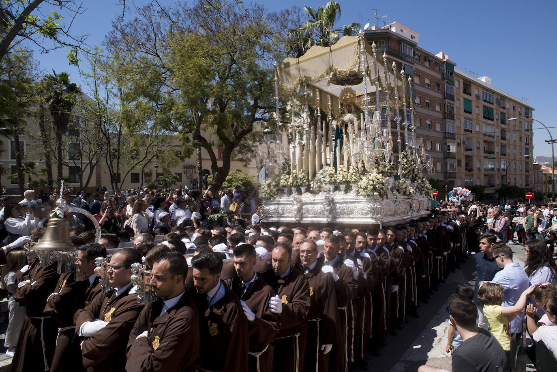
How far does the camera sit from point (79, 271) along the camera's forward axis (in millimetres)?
3656

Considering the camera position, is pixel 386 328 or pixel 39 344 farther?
pixel 386 328

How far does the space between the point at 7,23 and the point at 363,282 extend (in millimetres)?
8032

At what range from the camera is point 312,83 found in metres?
10.9

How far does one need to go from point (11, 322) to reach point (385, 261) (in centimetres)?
527

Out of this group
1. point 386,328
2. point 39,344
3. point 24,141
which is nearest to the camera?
point 39,344

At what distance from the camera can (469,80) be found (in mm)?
44219

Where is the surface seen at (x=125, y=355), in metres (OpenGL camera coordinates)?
(-1.17, -1.30, -2.91)

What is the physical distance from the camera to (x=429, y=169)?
11211 mm

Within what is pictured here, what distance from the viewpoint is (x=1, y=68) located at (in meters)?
10.5

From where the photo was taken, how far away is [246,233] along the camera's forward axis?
7.61 metres

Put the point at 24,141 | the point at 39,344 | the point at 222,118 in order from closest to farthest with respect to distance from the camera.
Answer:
the point at 39,344
the point at 222,118
the point at 24,141

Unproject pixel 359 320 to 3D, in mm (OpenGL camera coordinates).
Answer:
(1124, -1856, -5250)

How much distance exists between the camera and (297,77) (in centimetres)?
1093

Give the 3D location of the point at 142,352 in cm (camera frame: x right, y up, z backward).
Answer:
(-88, -108, -246)

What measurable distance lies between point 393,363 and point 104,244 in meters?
4.11

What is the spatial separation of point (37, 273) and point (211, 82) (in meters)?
10.8

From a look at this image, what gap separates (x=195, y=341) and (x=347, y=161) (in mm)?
7714

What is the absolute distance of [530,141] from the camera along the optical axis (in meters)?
59.2

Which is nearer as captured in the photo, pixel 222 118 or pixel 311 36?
pixel 222 118

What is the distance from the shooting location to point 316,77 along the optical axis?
1052 centimetres

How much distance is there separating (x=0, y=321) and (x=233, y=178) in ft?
95.8
